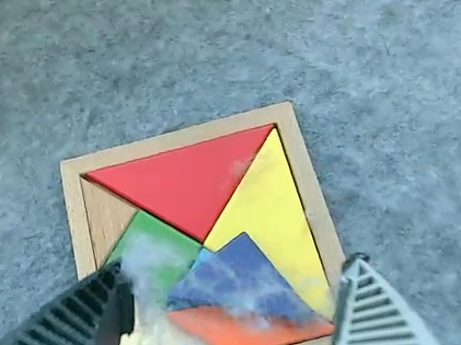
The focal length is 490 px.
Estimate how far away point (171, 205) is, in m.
0.23
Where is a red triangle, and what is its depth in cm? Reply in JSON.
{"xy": [185, 184], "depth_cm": 23.7}
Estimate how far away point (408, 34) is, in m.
0.26
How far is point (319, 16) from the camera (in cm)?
26.6
